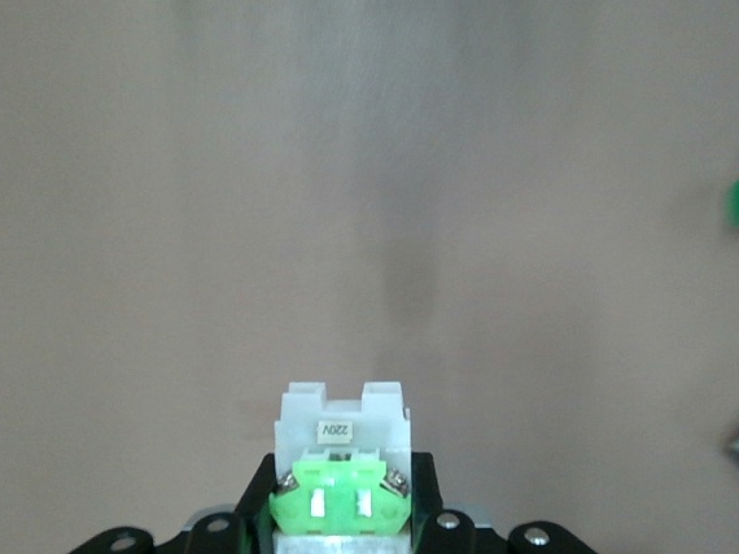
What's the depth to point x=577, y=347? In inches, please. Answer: Roughly 10.6 inches from the viewpoint.
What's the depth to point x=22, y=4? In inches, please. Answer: Roughly 10.4 inches from the viewpoint.
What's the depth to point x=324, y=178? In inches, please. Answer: Roughly 10.5 inches from the viewpoint.
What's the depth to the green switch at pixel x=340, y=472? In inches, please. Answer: Roughly 5.0 inches from the viewpoint.
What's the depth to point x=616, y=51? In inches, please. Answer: Roughly 9.8 inches from the viewpoint.
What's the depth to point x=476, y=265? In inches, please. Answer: Roughly 10.5 inches from the viewpoint.
